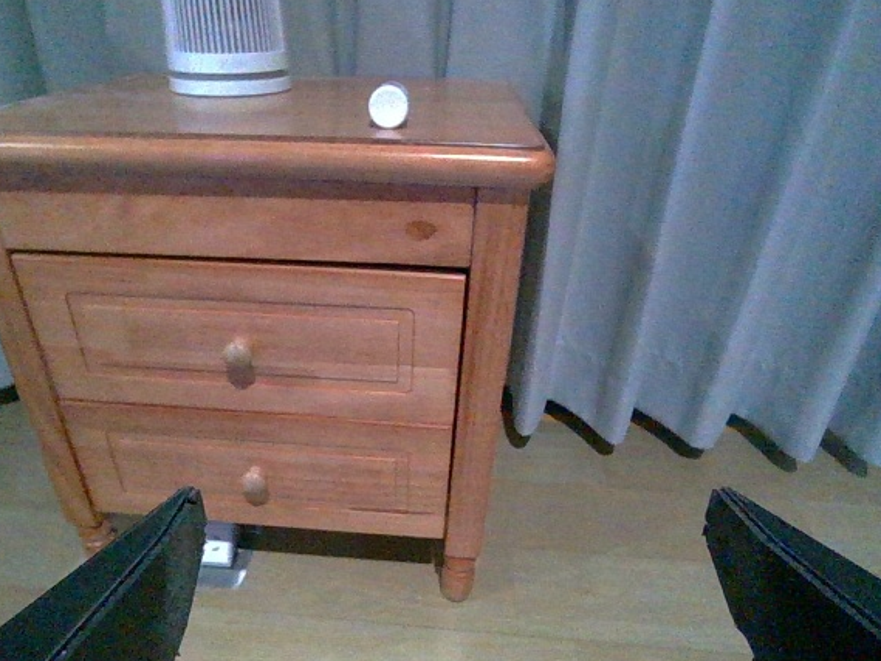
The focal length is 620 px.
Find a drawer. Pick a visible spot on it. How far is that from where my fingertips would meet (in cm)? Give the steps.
Where the fingertips would meet: at (449, 511), depth ≈ 10.0 cm
Drawer: at (209, 335), depth ≈ 53.7 cm
Forward = object depth − fingertip depth = 53.7 − 10.0 = 43.7 cm
Right of the fingertips ≈ -17.5 cm
Down from the fingertips ≈ -5.5 cm
Total distance = √(forward² + right² + down²) = √(43.7² + (-17.5)² + (-5.5)²) = 47.4 cm
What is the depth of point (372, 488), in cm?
61.9
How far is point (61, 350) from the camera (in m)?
0.563
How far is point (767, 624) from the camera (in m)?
0.086
